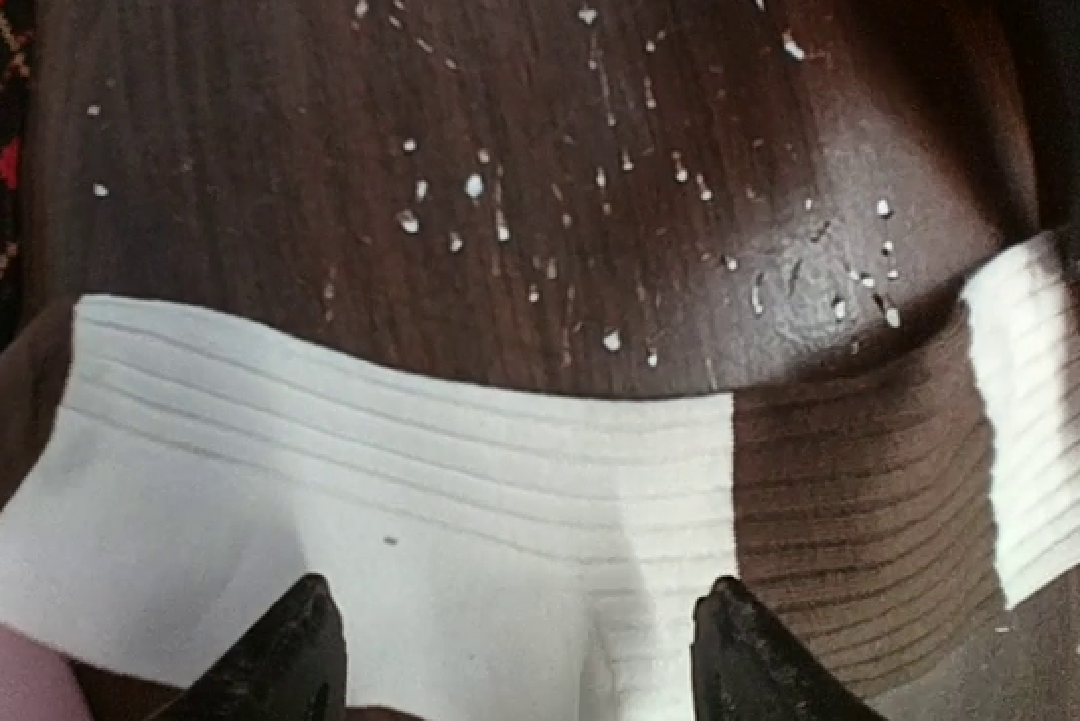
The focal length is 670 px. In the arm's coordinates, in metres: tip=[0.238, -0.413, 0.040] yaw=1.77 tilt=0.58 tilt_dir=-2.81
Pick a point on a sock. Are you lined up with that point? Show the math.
Sock: pixel (162, 461)
Where the gripper would land: (529, 562)
Error right in the image ≈ -0.077 m
Error up in the image ≈ 0.016 m
Image right, in the arm's axes = (cos(yaw), sin(yaw)) = (cos(1.77), sin(1.77)) = (-0.198, 0.980)
Image up, in the arm's axes = (-sin(yaw), cos(yaw)) = (-0.980, -0.198)
Move = error right × image right + error up × image up = -0.077 × (-0.198, 0.980) + 0.016 × (-0.980, -0.198) = (0.000, -0.079) m
Target = tip + move = (0.238, -0.413) + (0.000, -0.079) = (0.238, -0.492) m
Distance to move = √(0.000² + (-0.079)²) = 0.079 m
Lined up (within 0.02 m)? 0.079 ≥ 0.02, so no
